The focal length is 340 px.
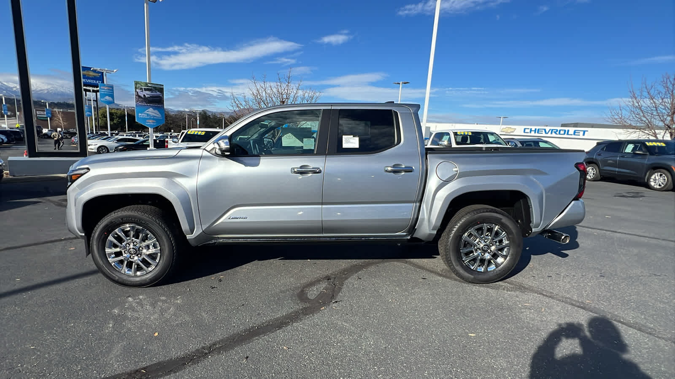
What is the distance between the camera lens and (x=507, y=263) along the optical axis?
12.3ft

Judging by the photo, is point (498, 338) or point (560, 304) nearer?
point (498, 338)

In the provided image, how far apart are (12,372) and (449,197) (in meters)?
3.84

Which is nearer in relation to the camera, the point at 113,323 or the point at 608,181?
the point at 113,323

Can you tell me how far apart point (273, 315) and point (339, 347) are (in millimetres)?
759

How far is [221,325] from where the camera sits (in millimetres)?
2941

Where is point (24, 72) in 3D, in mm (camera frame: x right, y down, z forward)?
(-9872, -3695, 10680)

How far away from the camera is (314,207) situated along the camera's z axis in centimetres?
357

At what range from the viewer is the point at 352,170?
3518 millimetres

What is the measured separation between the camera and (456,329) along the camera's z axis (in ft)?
9.59

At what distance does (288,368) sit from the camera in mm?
2418

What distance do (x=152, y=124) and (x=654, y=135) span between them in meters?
30.6

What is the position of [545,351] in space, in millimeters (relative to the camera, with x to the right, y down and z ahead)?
(1621, 1266, 2641)

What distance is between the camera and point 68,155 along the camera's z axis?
1181 cm

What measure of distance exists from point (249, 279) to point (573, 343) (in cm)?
311

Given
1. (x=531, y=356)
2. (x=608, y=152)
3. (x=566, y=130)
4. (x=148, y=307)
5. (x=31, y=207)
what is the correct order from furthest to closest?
1. (x=566, y=130)
2. (x=608, y=152)
3. (x=31, y=207)
4. (x=148, y=307)
5. (x=531, y=356)

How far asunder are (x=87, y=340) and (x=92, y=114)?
5401 cm

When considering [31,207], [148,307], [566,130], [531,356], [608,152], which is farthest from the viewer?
[566,130]

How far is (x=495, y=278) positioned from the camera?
377cm

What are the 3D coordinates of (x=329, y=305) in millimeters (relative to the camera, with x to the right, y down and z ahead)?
(-80, 1129, 3299)

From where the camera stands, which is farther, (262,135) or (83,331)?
(262,135)

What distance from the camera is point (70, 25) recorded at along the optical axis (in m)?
11.2

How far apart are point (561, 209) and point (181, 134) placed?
1466 cm
